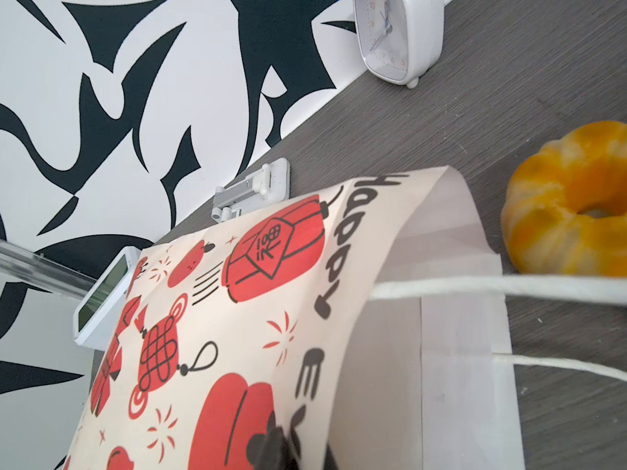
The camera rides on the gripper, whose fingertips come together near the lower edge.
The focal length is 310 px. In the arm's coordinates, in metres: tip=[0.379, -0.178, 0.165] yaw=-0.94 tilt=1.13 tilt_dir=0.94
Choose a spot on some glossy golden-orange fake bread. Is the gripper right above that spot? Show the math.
Glossy golden-orange fake bread: pixel (622, 171)
Where the gripper would land: (415, 465)
Gap right in the picture ≈ 0.144 m
Gap up in the picture ≈ 0.118 m
Picture right, in the arm's axes = (cos(yaw), sin(yaw)) = (cos(-0.94), sin(-0.94)) = (0.590, -0.808)
Picture up, in the arm's axes = (-sin(yaw), cos(yaw)) = (0.808, 0.590)
Move = gap right * picture right + gap up * picture up = 0.144 * (0.590, -0.808) + 0.118 * (0.808, 0.590) = (0.180, -0.047) m
Target = tip + move = (0.379, -0.178) + (0.180, -0.047) = (0.559, -0.225) m
Distance to move = sqrt(0.180^2 + (-0.047)^2) = 0.186 m
Lined up (within 0.02 m)? 0.186 >= 0.02, so no
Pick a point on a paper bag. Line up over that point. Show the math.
Paper bag: pixel (226, 354)
Where the gripper would land: (415, 465)
Gap right in the picture ≈ -0.038 m
Gap up in the picture ≈ 0.036 m
Picture right, in the arm's axes = (cos(yaw), sin(yaw)) = (cos(-0.94), sin(-0.94)) = (0.590, -0.808)
Picture up, in the arm's axes = (-sin(yaw), cos(yaw)) = (0.808, 0.590)
Move = gap right * picture right + gap up * picture up = -0.038 * (0.590, -0.808) + 0.036 * (0.808, 0.590) = (0.007, 0.052) m
Target = tip + move = (0.379, -0.178) + (0.007, 0.052) = (0.386, -0.126) m
Distance to move = sqrt(0.007^2 + 0.052^2) = 0.052 m
Lined up before the move (within 0.02 m)? 0.052 >= 0.02, so no
